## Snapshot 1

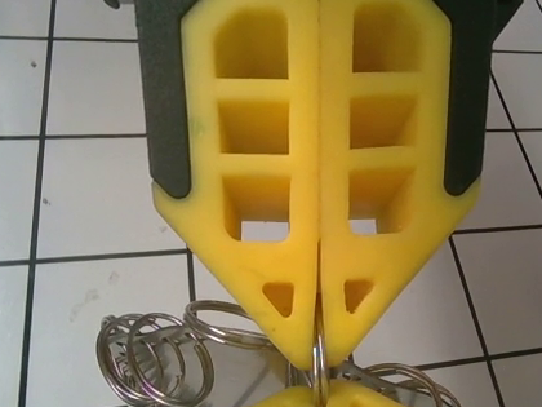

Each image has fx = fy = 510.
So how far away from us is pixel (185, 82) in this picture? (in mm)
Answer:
77
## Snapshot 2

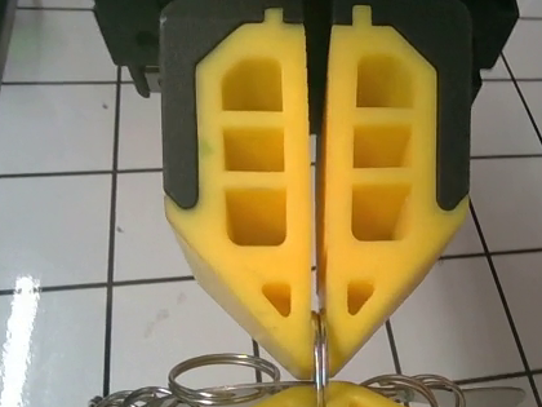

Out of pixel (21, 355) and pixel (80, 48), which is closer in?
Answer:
pixel (21, 355)
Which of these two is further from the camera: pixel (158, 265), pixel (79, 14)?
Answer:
pixel (79, 14)
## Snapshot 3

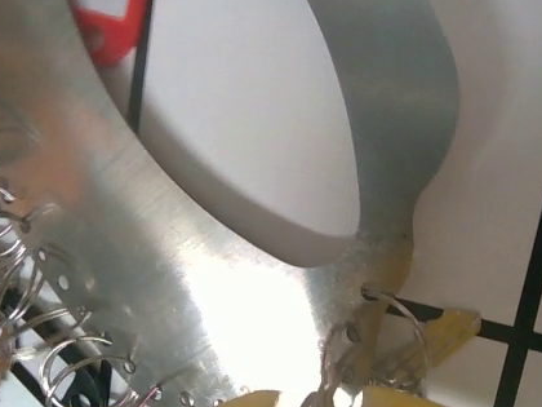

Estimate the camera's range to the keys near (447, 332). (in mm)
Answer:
106
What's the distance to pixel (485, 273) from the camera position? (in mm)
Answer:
103
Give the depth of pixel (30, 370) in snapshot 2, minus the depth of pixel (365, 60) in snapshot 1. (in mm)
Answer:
253
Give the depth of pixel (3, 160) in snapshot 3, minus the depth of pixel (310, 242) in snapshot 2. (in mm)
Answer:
61
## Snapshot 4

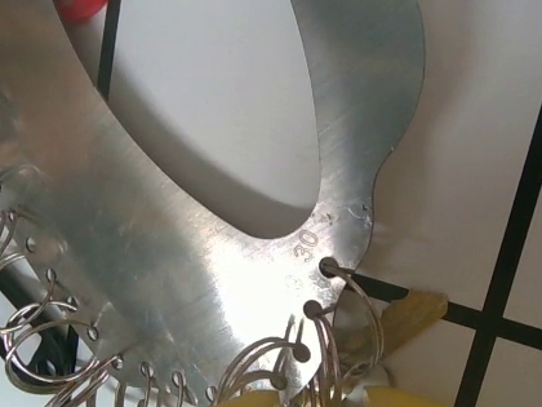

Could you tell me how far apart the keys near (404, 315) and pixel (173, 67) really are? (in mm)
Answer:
76
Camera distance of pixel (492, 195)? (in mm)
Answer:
94
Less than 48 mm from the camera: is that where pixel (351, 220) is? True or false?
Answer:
False
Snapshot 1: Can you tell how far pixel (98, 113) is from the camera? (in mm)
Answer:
407
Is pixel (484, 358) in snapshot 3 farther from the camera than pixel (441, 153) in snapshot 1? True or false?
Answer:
True
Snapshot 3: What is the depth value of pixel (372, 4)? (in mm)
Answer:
108
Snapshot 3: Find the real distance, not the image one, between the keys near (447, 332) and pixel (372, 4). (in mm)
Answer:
72
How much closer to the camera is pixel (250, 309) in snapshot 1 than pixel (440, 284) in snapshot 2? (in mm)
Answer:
313
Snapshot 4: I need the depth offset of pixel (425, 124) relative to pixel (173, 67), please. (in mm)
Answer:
-22
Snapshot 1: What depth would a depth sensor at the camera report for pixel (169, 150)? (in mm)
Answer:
78
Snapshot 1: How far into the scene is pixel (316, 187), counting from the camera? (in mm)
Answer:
78
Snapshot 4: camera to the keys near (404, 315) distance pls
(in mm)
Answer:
102
